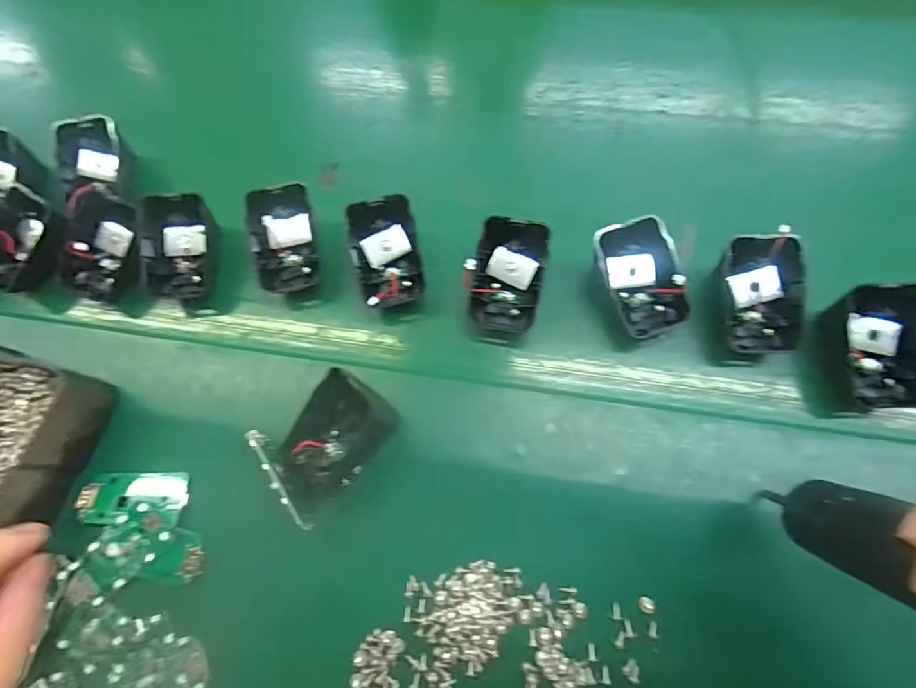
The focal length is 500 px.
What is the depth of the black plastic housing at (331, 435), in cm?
29.3
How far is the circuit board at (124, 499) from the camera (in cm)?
29.7
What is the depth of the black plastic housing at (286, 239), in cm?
33.7
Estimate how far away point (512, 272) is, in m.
0.31
